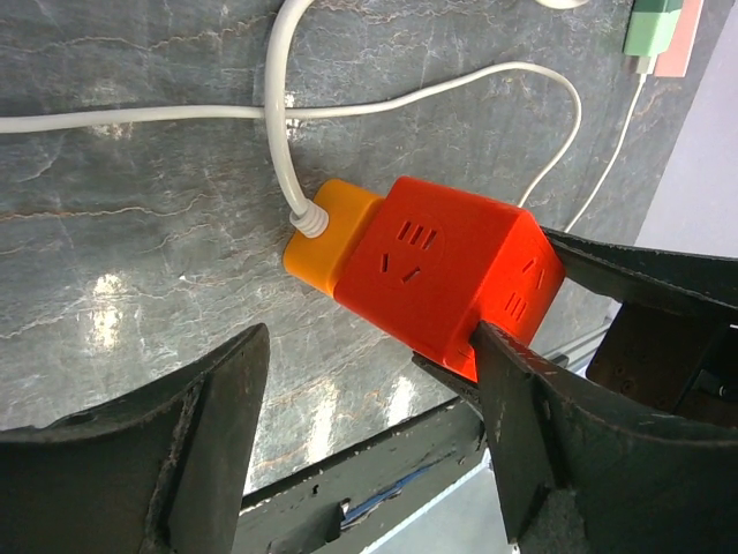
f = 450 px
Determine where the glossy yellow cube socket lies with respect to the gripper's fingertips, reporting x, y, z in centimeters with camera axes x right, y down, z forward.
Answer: -2.3, -2.6, 4.1
